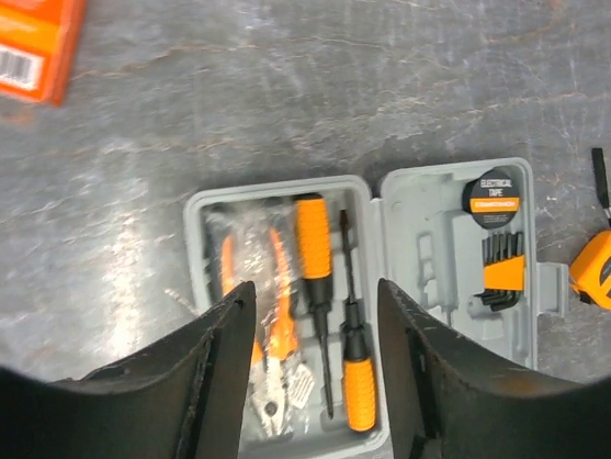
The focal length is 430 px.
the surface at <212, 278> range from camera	10.8in.
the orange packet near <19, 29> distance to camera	9.4in.
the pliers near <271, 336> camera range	11.2in.
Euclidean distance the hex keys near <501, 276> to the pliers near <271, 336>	7.1in.
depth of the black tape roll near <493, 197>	12.4in.
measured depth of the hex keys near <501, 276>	12.7in.
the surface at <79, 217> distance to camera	10.9in.
